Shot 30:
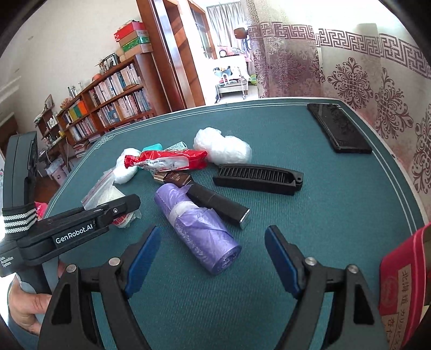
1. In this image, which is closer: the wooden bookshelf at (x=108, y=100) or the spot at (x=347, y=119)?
The spot at (x=347, y=119)
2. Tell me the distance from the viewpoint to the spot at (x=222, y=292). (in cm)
11.7 cm
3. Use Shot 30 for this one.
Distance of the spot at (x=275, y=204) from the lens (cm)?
16.3 cm
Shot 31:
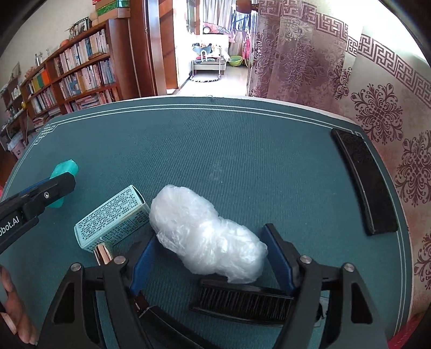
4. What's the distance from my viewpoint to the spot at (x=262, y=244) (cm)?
9.4 cm
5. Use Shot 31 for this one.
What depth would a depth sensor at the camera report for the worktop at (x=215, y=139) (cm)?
18.1 cm
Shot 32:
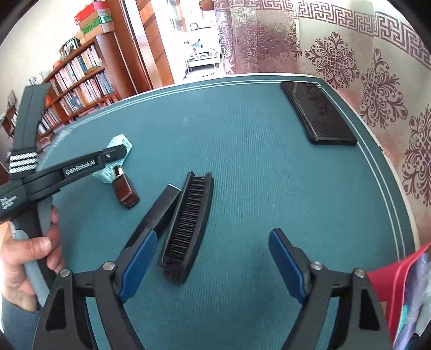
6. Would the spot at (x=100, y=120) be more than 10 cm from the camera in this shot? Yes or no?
Yes
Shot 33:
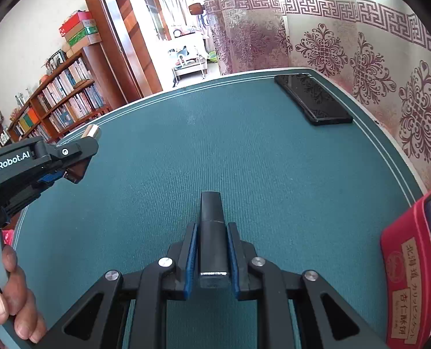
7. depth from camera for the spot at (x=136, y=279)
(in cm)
6.4 cm
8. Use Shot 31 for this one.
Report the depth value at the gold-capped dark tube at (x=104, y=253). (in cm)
9.3 cm
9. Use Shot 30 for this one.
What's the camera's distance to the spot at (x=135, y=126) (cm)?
43.8 cm
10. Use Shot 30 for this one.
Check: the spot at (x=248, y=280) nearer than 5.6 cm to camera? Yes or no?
No
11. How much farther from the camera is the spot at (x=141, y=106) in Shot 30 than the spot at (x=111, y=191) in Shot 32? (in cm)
106.6 cm
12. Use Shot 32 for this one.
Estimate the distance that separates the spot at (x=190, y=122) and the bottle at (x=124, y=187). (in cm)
13.0 cm
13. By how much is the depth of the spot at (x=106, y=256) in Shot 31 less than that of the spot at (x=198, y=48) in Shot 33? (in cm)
249.1 cm
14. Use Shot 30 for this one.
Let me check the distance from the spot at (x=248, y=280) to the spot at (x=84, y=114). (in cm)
209.8 cm
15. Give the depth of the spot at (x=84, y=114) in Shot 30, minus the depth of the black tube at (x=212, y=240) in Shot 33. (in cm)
123.6 cm
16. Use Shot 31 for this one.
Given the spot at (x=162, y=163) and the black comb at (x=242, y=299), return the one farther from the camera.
The spot at (x=162, y=163)
